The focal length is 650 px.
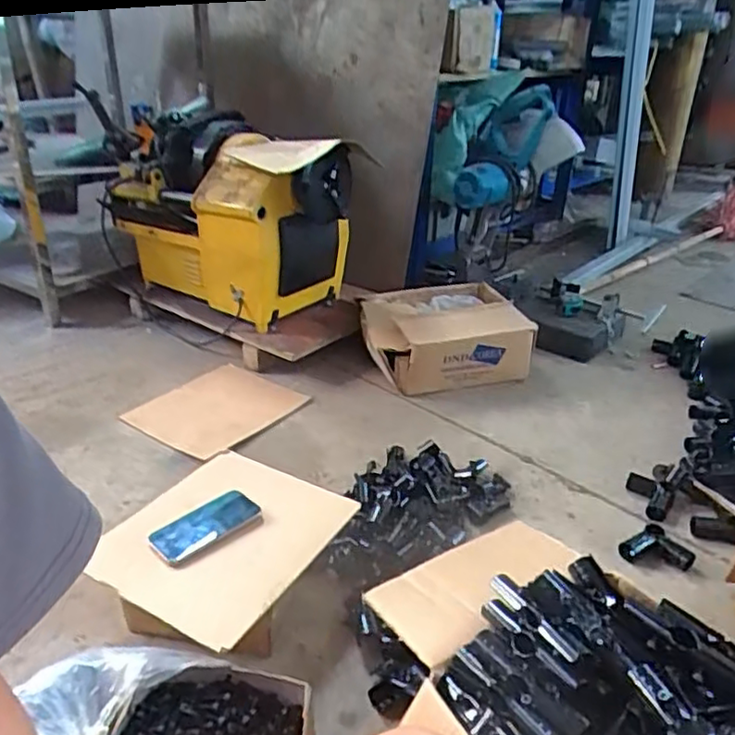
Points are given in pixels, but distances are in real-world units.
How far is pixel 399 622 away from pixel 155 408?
82.9 centimetres

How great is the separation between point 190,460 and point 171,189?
2.457 feet

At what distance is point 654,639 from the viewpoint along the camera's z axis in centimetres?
68.0

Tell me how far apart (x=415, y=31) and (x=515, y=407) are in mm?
991

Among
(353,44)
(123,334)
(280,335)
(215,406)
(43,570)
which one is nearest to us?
(43,570)

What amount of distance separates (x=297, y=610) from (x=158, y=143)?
1270 millimetres

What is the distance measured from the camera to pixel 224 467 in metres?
1.031

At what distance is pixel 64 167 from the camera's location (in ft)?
6.042

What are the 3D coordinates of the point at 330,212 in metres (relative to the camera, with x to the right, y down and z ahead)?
(-0.086, -0.366, 1.531)

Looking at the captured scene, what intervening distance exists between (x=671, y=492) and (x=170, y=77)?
6.189 feet

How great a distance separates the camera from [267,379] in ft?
5.025

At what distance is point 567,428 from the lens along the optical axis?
139.5 centimetres

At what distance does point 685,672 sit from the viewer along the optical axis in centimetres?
65.1

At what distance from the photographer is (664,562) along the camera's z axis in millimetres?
1017

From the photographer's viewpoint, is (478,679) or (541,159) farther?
(541,159)

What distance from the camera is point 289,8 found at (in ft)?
6.836

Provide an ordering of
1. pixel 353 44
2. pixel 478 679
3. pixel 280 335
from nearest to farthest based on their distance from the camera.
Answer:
pixel 478 679
pixel 280 335
pixel 353 44

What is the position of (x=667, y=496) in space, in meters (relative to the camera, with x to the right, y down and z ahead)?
(0.506, 0.218, 1.093)

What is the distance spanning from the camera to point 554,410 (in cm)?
145.9

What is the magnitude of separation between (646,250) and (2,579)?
92.30 inches

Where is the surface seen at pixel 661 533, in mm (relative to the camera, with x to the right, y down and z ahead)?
(475, 268, 1047)

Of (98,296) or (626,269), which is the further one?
(626,269)

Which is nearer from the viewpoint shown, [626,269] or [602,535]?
[602,535]
